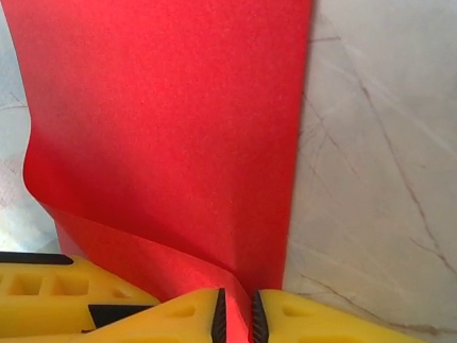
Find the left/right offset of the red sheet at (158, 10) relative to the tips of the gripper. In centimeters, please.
left 1.5 cm
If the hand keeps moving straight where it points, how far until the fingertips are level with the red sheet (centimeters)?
1.4 cm
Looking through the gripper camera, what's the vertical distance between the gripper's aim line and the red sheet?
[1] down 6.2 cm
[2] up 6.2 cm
[2]
